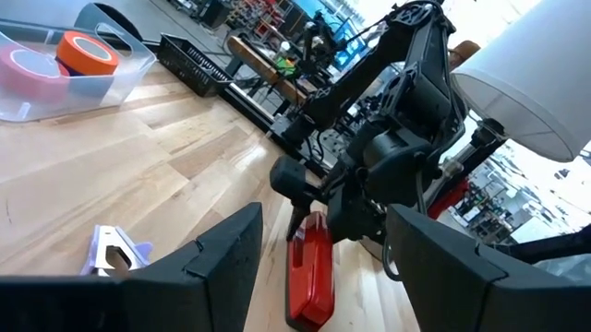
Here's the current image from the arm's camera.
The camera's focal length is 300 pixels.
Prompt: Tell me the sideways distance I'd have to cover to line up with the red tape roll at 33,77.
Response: left by 0.247 meters

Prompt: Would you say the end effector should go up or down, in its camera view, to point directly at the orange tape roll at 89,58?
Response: up

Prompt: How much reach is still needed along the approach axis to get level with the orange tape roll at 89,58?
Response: 0.282 meters

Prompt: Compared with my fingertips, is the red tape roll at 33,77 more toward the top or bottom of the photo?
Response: top

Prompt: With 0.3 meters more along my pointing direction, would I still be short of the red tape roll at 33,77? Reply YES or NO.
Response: NO

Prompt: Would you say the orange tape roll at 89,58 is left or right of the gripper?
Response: left

